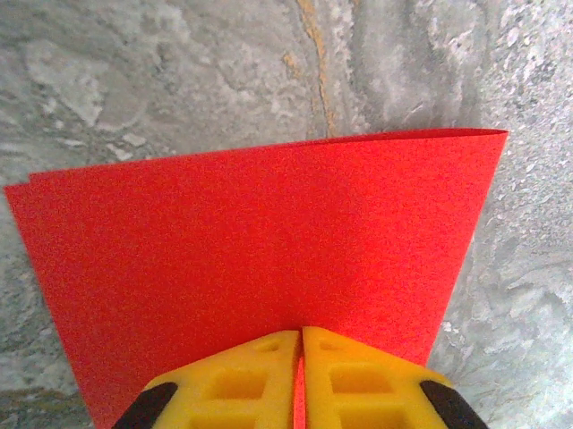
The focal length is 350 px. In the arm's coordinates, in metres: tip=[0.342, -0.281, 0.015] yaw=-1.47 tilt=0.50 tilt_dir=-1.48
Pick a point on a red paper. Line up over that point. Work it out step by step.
Red paper: at (269, 232)
Where the gripper would land: (295, 346)
Gap right in the picture: about -0.008 m
Gap up in the picture: about 0.038 m
Picture right, in the arm's axes = (cos(yaw), sin(yaw)) = (cos(-1.47), sin(-1.47)) = (0.101, -0.995)
Picture up, in the arm's axes = (-sin(yaw), cos(yaw)) = (0.995, 0.101)
Move = gap right * picture right + gap up * picture up = -0.008 * (0.101, -0.995) + 0.038 * (0.995, 0.101) = (0.037, 0.012) m
Goal = tip + move = (0.342, -0.281) + (0.037, 0.012) = (0.379, -0.269) m
Distance to move = sqrt(0.037^2 + 0.012^2) = 0.039 m
Already lined up (within 0.02 m)? 0.039 >= 0.02, so no
